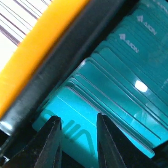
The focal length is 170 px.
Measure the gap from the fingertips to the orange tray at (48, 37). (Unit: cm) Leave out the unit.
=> 5.6
